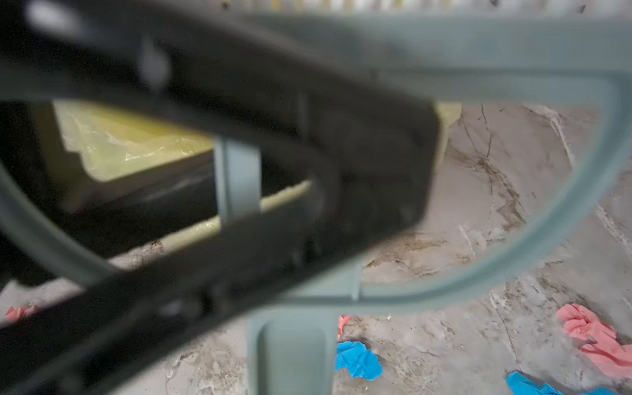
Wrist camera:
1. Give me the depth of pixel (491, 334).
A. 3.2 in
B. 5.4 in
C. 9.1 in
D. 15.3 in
D.
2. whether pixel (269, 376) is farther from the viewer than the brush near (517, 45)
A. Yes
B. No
A.
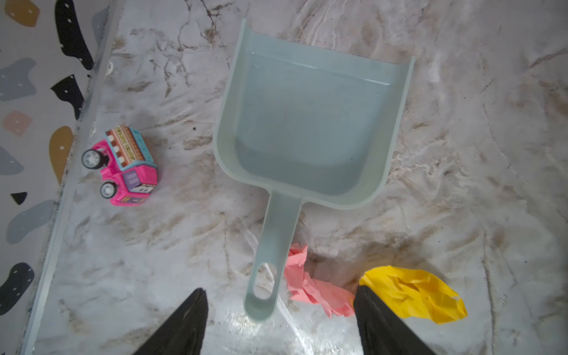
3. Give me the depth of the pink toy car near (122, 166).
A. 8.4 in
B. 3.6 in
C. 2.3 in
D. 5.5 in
D.
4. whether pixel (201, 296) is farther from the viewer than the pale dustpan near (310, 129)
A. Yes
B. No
B.
